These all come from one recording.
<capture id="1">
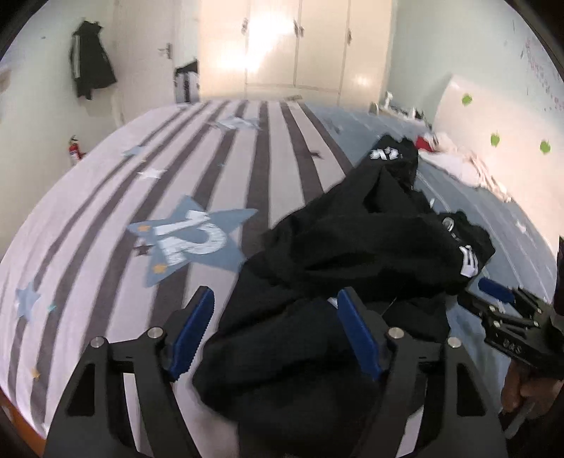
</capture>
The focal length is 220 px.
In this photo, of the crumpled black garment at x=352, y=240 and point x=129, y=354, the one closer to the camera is point x=129, y=354.
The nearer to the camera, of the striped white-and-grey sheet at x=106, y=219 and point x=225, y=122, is the striped white-and-grey sheet at x=106, y=219.
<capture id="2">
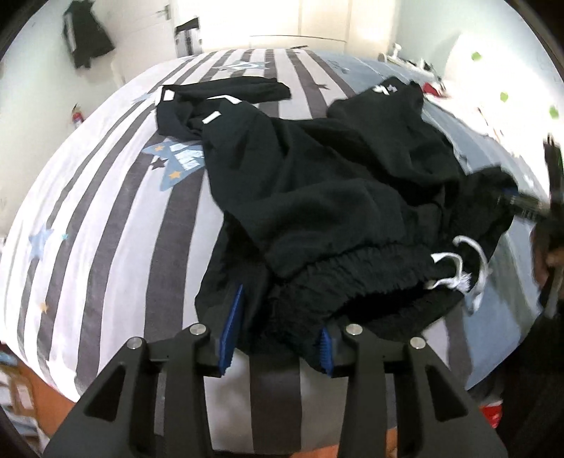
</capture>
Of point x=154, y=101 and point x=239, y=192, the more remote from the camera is point x=154, y=101.
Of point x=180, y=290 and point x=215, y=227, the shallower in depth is point x=180, y=290.
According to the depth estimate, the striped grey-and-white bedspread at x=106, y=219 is 0.22 metres from the camera.
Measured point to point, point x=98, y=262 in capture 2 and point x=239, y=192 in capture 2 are 0.19 metres apart.
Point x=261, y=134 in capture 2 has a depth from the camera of 0.24 metres.
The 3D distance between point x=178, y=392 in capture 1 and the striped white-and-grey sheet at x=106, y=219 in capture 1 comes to 0.25 metres.
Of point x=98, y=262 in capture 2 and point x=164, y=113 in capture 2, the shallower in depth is point x=98, y=262 in capture 2.
